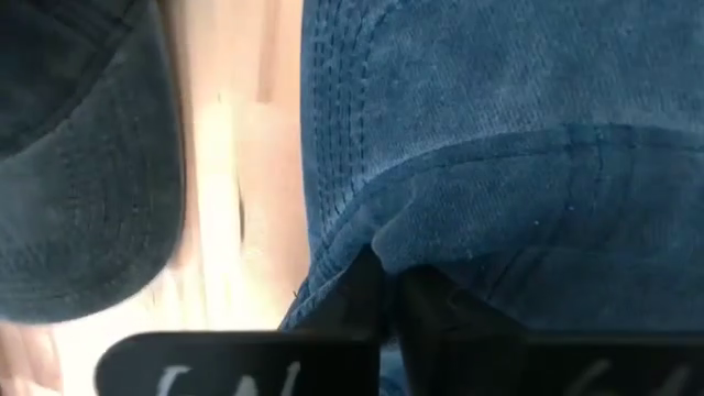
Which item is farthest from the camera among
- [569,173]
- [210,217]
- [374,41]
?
[210,217]

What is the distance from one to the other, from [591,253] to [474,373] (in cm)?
7.3

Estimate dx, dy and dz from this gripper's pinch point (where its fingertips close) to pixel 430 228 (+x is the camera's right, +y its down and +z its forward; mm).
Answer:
(11, -12, -12)

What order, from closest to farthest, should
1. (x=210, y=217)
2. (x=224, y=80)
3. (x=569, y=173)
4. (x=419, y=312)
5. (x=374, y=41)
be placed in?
(x=419, y=312) → (x=569, y=173) → (x=374, y=41) → (x=224, y=80) → (x=210, y=217)

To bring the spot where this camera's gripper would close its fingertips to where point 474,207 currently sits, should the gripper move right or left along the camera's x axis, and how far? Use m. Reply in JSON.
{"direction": "right", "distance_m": 0.023}

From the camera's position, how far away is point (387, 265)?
90 mm

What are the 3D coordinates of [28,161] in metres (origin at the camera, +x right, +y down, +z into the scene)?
(-0.159, -0.020, 0.171)

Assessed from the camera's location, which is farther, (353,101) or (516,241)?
(353,101)

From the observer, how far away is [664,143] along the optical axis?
0.089 metres

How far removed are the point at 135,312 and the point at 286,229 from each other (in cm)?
11.2

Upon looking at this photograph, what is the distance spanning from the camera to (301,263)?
161mm

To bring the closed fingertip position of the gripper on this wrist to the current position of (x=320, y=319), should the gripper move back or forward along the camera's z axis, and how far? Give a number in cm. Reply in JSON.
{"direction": "back", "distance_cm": 4.7}

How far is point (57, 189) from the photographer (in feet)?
0.567

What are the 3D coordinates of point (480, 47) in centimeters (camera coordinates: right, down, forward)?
(3.6, -4.4, 10.2)

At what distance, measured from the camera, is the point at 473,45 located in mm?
102

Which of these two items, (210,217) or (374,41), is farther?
(210,217)

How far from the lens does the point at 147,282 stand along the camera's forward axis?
178 millimetres

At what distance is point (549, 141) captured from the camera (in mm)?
93

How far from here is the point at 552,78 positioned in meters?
0.094

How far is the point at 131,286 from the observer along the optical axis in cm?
17.9

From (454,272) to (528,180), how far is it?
31 millimetres

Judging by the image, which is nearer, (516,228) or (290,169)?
(516,228)

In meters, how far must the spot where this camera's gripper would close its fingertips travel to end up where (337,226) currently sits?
0.021

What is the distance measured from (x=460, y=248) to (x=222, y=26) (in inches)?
4.84

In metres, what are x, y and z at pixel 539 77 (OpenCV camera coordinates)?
(0.050, -0.033, 0.095)

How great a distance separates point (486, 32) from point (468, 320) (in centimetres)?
8.1
